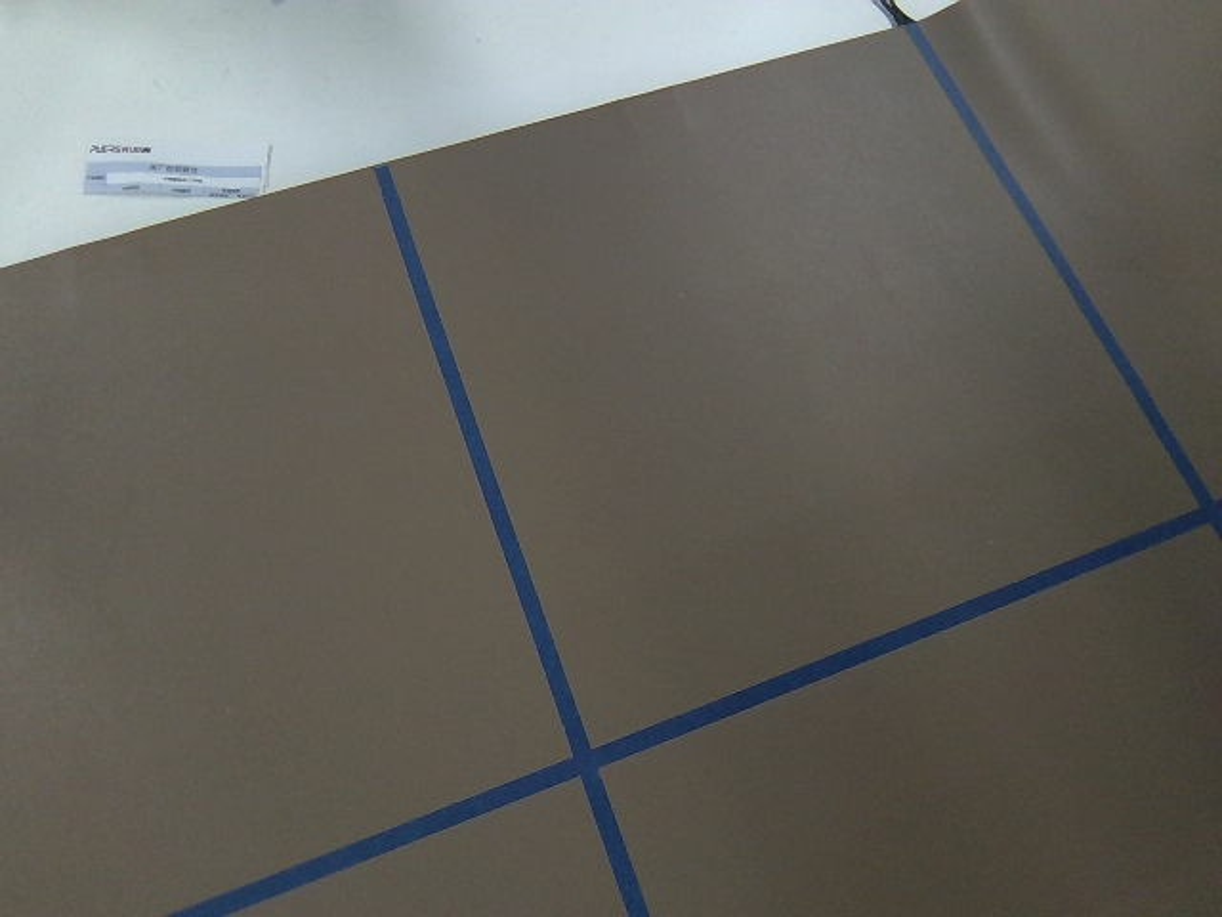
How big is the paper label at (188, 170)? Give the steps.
Actual size ≈ 13.9 cm
Endpoints: (86, 168), (266, 172)
Size in the image = √((266 - 86)² + (172 - 168)²) = 180 px
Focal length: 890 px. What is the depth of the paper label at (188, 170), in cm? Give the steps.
Distance = focal length · actual size / size in the image = 890 · 13.9 / 180 = 68.7 cm
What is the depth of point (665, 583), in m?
0.504
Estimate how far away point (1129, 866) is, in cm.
46.3
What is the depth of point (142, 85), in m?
0.724
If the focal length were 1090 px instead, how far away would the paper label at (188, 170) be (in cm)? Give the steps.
Distance = focal length · actual size / size in the image = 1090 · 13.9 / 180 = 84.2 cm
